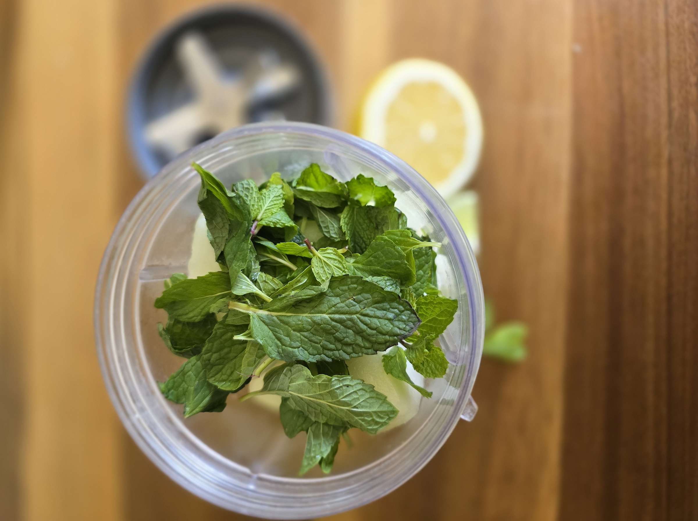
Depth comparison of the large dark green mint leaf near (332, 321) and the halved lemon near (426, 121): the farther is the halved lemon.
Measured across, the halved lemon near (426, 121) comes to 6 centimetres.
The span of the large dark green mint leaf near (332, 321) from edge to edge is 2 centimetres.
The estimate for the length of the large dark green mint leaf near (332, 321) is 5 centimetres.
